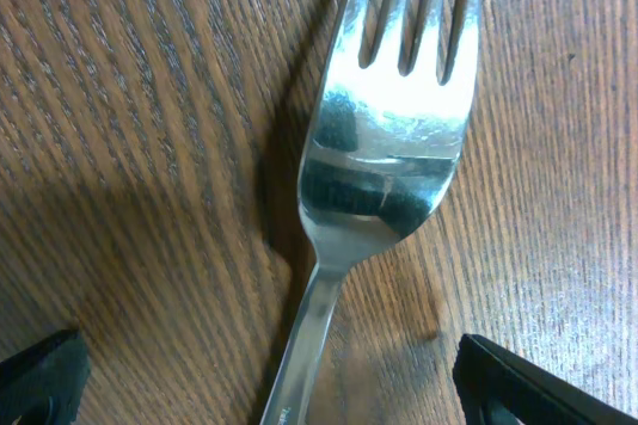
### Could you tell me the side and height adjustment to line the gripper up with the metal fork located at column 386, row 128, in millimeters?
20 millimeters to the right, then 57 millimeters up

